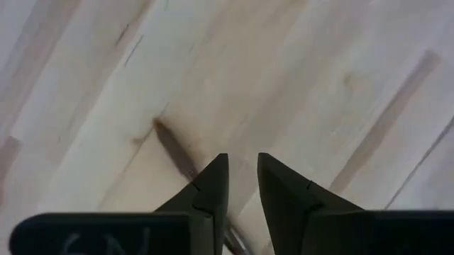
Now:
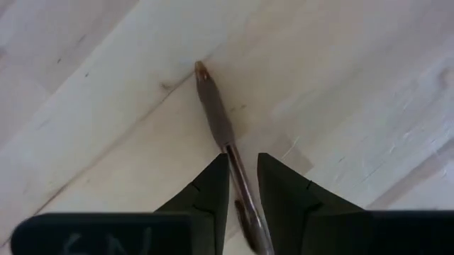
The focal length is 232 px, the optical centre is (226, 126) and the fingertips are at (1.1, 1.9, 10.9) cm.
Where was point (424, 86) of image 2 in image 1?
[336, 90]
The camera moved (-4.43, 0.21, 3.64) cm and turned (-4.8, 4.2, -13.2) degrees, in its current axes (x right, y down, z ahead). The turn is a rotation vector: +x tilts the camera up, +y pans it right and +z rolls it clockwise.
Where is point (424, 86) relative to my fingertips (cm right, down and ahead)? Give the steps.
Match in image 1: (336, 90)
Lens distortion: small
Without the rotation = (336, 90) rotated by (4.8, -4.2, 13.2) degrees = (324, 95)
Disparity in x = 324 - 424 = -100 px
Pixels from centre = 324 - 226 = 98 px
Depth = (focal length * move right - pixels from centre * move ahead) / disparity = (232 * (-4.43) - 98 * 3.64) / (-100) = (-1027.76 - 356.72) / (-100) = -1384.48 / (-100) = 13.8 cm
Right of the camera: about 12.0 cm
Down from the camera: about -2.5 cm
From the fingertips = (right, down, depth) - fingertips = (12.0, -2.5, 13.8) - (1.1, 1.9, 10.9) = (10.9, -4.4, 2.9) cm
Is that point where the fingertips would close? no
